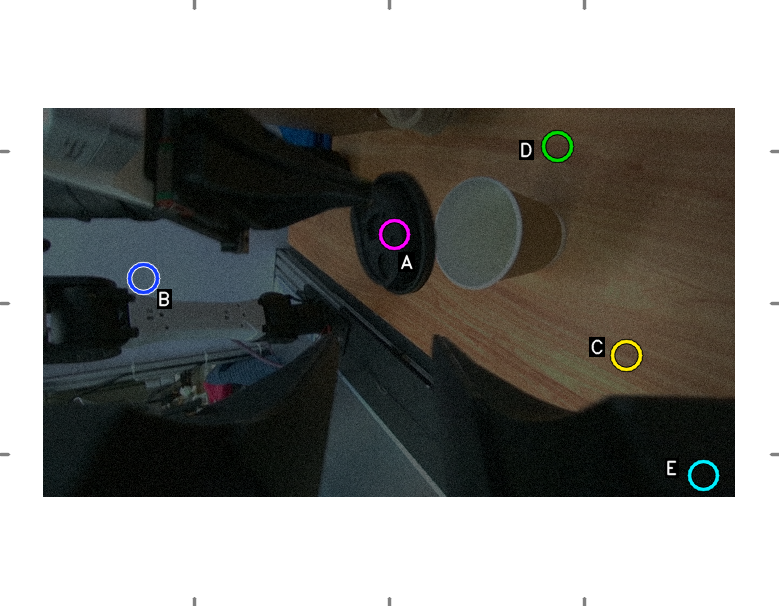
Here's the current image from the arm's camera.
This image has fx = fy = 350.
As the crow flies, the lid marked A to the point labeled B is 31.4 inches.
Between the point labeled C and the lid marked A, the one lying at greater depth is the point labeled C.
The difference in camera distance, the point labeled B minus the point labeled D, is 19.1 inches.
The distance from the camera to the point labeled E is 1.2 inches.
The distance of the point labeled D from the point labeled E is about 13.5 inches.
